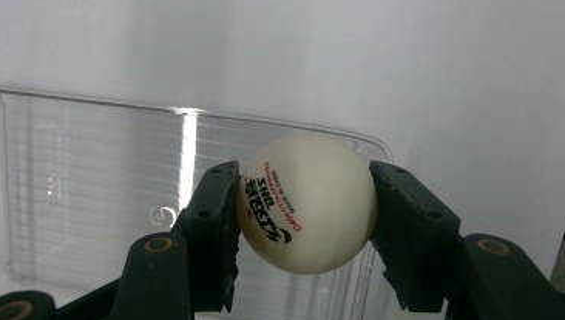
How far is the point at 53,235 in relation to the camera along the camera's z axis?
0.837ft

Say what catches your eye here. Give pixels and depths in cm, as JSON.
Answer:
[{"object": "white ball", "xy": [306, 203], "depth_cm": 7.5}]

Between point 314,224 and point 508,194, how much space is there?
19.5 centimetres

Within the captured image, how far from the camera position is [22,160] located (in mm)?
244

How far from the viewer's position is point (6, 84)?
235 mm

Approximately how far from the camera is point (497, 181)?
21.3 centimetres

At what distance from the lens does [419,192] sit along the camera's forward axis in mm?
80

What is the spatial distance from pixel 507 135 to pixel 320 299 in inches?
6.45

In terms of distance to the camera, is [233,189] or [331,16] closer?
[233,189]

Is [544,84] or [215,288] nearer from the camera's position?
[215,288]

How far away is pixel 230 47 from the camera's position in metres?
0.213

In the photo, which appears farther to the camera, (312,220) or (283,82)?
(283,82)

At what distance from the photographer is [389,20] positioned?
0.659ft

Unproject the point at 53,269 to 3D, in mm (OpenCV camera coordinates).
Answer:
(-185, 88, 262)

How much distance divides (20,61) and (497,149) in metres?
0.323

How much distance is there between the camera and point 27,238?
258 mm

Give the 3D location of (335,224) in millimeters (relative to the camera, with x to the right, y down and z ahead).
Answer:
(12, 15, 75)

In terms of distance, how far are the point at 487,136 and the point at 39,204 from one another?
0.319 meters
